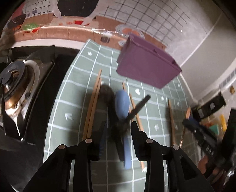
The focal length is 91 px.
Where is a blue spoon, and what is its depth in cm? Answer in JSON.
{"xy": [122, 105], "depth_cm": 18.1}
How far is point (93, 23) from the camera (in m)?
0.229
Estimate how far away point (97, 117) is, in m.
0.163
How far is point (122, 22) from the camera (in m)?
0.233
